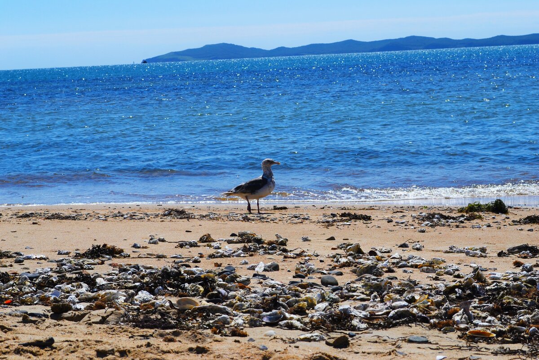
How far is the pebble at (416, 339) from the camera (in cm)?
839.8
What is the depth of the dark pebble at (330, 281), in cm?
1150.8
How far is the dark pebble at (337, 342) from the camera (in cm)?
826.6
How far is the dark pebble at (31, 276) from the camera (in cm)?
1190.6
